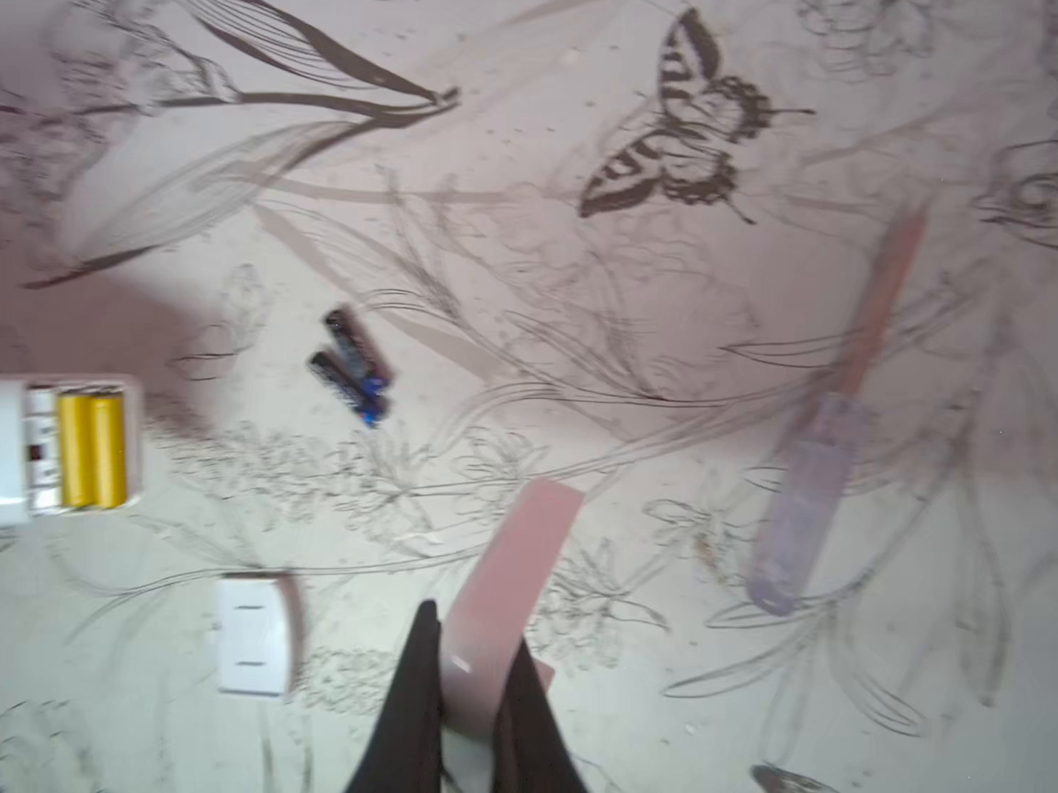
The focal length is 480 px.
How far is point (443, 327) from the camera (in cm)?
21.7
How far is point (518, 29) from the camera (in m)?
0.221
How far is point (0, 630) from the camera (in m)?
0.265
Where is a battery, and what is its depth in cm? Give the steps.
Location: (108, 406)
Endpoints: (106, 394), (111, 508)
Span in the image = sqrt((111 - 106)**2 + (508 - 394)**2) = 114 px
Real span ~ 4.5 cm
Depth = focal length * real span / span in the image = 480 * 4.5 / 114 = 18.9 cm
